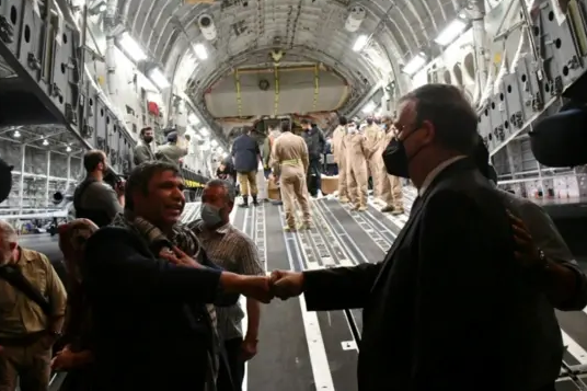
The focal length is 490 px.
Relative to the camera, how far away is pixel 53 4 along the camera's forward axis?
560 centimetres

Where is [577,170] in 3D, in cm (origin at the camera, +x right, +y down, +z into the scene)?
(677, -60, 1157)

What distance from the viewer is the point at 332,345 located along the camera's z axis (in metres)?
4.19

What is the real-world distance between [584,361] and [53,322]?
398 centimetres

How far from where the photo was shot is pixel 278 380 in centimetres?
373

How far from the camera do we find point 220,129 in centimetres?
2882

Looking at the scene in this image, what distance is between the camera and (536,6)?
8.24 meters

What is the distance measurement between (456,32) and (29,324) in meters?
12.6

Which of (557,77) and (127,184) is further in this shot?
(557,77)

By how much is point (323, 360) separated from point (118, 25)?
10.4 m

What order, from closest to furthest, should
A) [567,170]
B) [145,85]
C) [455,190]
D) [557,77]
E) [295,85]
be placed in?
[455,190]
[557,77]
[567,170]
[145,85]
[295,85]

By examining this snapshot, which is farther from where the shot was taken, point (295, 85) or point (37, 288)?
point (295, 85)

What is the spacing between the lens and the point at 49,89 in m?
5.11

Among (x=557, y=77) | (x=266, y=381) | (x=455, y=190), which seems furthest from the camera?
(x=557, y=77)

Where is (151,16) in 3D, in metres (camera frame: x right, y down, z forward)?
(-4.14, -5.22, 14.47)

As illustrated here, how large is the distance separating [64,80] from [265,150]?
7.59 meters

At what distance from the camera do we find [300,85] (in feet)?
83.8

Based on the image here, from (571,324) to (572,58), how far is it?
291 cm

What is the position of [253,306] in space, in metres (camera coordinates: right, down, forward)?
(-0.26, 0.71, 3.20)

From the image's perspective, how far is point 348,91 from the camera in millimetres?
25423

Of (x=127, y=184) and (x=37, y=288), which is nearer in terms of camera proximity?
(x=127, y=184)

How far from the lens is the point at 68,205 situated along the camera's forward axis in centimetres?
801

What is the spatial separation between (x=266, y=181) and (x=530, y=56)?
7760 millimetres
